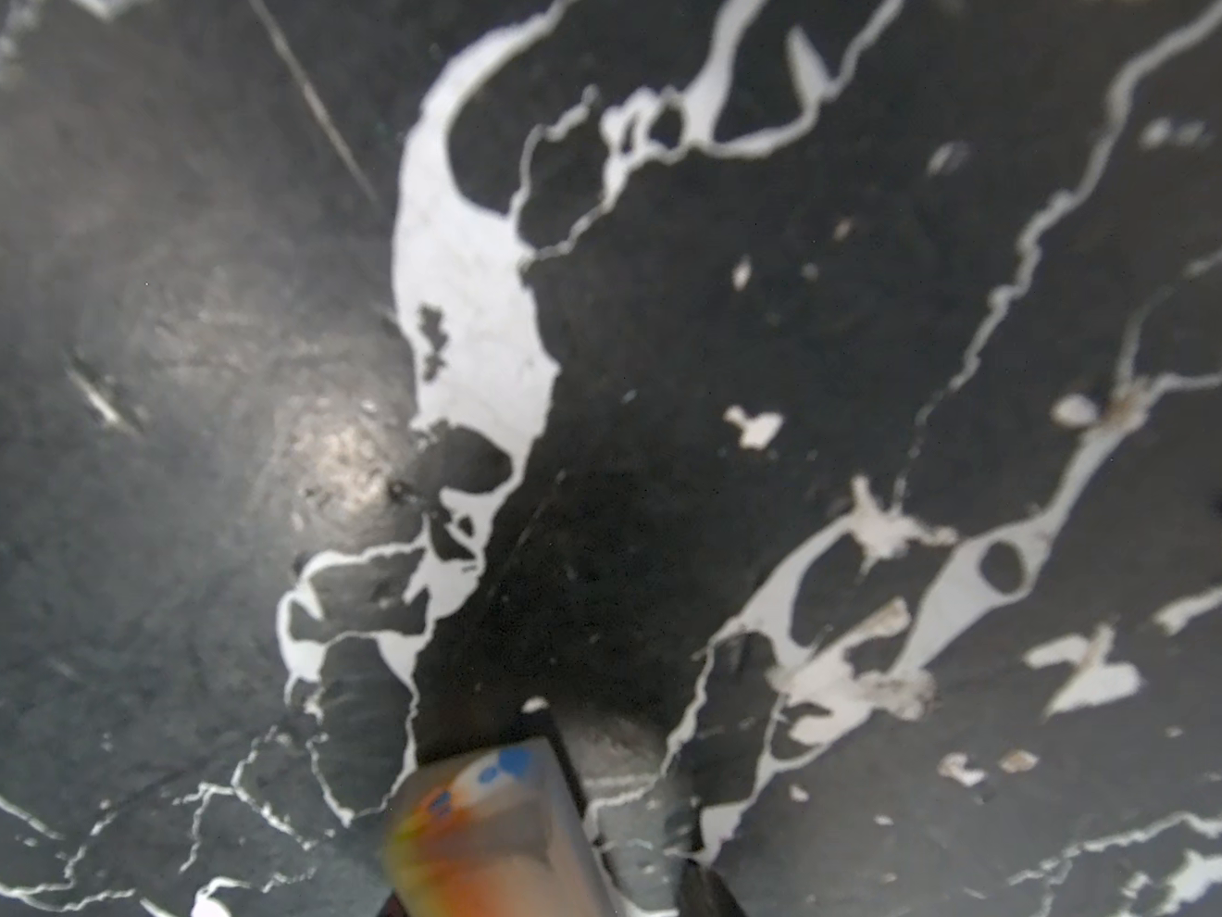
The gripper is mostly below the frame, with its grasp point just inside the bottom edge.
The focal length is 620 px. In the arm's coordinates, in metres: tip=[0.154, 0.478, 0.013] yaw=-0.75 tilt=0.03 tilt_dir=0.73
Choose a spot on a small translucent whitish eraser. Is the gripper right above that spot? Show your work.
Small translucent whitish eraser: at (492, 869)
Where the gripper would land: (568, 900)
Gap right in the image ≈ -0.008 m
Gap up in the image ≈ 0.022 m
Image right, in the arm's axes = (cos(yaw), sin(yaw)) = (cos(-0.75), sin(-0.75)) = (0.732, -0.682)
Image up, in the arm's axes = (-sin(yaw), cos(yaw)) = (0.682, 0.732)
Move = gap right × image right + gap up × image up = -0.008 × (0.732, -0.682) + 0.022 × (0.682, 0.732) = (0.009, 0.022) m
Goal = tip + move = (0.154, 0.478) + (0.009, 0.022) = (0.163, 0.500) m
Distance to move = √(0.009² + 0.022²) = 0.024 m
Lined up (within 0.02 m)? 0.024 ≥ 0.02, so no
